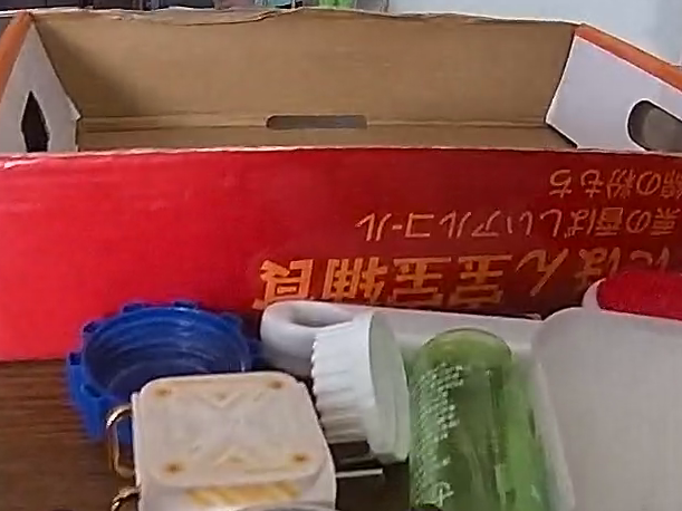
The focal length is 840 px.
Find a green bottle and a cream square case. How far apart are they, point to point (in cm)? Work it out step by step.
Green bottle: pixel (479, 447), depth ≈ 18.7 cm
Cream square case: pixel (231, 459), depth ≈ 17.9 cm
Gap across the image ≈ 5.7 cm
Depth gap = 18.7 − 17.9 = 0.8 cm
Straight-line distance = √(gap across the image² + depth gap²) = √(5.7² + 0.8²) = 5.8 cm
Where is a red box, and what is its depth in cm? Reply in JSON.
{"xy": [395, 248], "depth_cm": 25.4}
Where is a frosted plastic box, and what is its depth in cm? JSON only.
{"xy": [662, 447], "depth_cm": 17.5}
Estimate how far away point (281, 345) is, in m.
0.240
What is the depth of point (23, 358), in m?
0.259
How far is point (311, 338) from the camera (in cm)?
23.6
